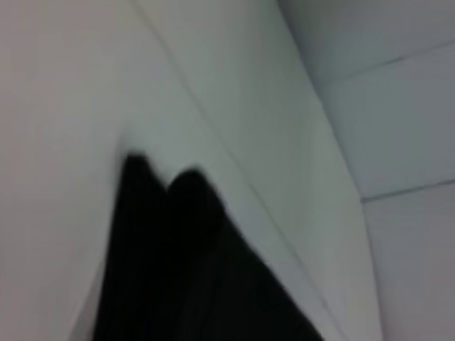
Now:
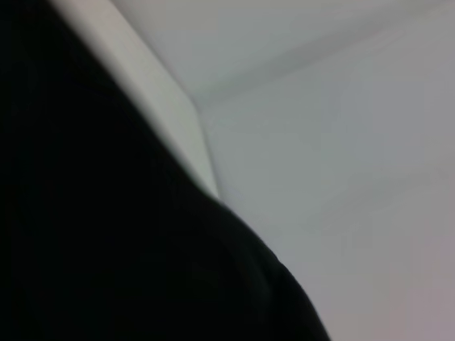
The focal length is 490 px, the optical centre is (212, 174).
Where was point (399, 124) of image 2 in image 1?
out of view
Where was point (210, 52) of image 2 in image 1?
[395, 182]
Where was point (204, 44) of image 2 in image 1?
[392, 175]
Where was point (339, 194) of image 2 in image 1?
out of view
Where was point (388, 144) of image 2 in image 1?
out of view
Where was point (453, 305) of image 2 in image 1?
out of view
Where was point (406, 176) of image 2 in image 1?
out of view
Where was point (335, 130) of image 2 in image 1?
out of view
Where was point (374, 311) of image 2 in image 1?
out of view
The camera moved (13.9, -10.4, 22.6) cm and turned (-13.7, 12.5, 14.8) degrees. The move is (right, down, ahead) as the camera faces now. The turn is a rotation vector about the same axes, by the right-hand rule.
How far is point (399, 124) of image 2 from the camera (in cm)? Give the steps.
Same point in image 1: out of view, so can't triangulate
Depth by eye ≈ 86.5 cm
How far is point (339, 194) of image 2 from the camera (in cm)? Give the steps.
Same point in image 1: out of view, so can't triangulate
Depth by eye ≈ 86.6 cm
